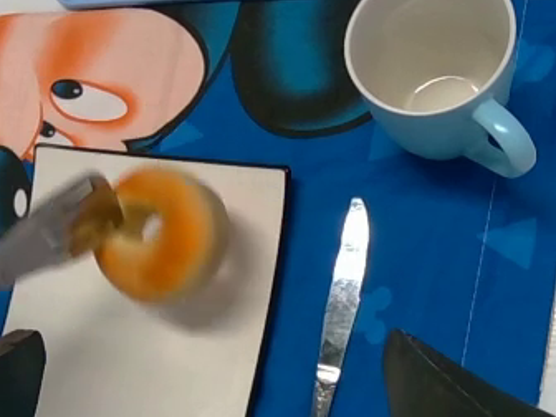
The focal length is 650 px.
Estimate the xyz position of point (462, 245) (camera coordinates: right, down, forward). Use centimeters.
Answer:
(11.0, 2.3, 39.6)

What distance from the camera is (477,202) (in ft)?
1.311

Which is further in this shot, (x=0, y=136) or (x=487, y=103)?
(x=0, y=136)

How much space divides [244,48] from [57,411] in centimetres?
29.7

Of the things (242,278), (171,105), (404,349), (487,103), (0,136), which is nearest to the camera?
(404,349)

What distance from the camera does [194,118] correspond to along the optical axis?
0.486 m

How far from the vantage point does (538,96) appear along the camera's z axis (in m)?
0.404

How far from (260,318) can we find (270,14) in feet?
0.728

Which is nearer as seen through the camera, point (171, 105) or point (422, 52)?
point (422, 52)

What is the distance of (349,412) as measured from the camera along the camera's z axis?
0.393 meters

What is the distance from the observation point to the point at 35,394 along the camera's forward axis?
14.0 cm

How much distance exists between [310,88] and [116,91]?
6.31 inches

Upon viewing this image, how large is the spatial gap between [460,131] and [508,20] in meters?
0.057

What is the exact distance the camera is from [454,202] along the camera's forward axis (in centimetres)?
40.4

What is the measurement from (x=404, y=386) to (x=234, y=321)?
0.295m

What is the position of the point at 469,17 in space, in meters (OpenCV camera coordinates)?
(0.102, -0.101, 0.364)

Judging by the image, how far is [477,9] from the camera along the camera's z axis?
13.96 inches

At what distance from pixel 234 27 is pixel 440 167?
190 millimetres

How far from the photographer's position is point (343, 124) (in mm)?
445

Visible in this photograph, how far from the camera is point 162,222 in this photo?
0.369 meters

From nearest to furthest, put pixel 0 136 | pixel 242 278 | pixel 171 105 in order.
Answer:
pixel 242 278, pixel 171 105, pixel 0 136

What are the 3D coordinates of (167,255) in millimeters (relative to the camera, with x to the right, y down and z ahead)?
(-63, 27, 368)

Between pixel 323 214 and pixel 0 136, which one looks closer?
pixel 323 214
